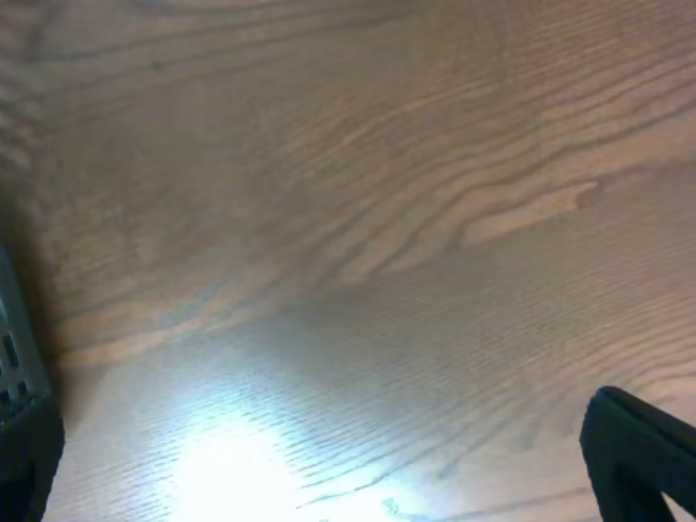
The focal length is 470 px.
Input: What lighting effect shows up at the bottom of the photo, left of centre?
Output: A bright, overexposed glare
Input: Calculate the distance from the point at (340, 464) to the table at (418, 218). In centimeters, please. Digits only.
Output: 21.5
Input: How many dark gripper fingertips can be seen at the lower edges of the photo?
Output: Two
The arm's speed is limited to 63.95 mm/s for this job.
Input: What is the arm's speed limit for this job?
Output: 63.95 mm/s
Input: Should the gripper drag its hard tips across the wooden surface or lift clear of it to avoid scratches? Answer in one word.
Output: Lift
